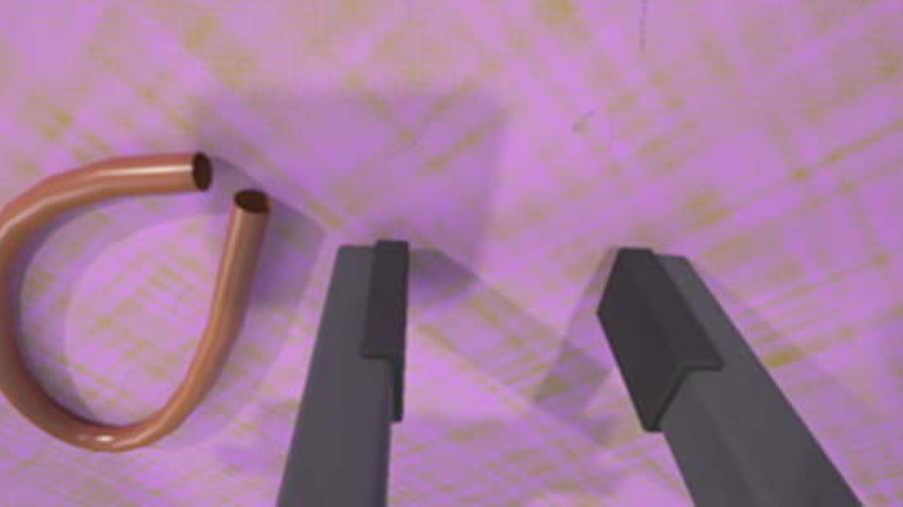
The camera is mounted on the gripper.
**Question:** What distance lies between the spot at (x=42, y=439) and the tips of the gripper, in m?
**Answer:** 0.147

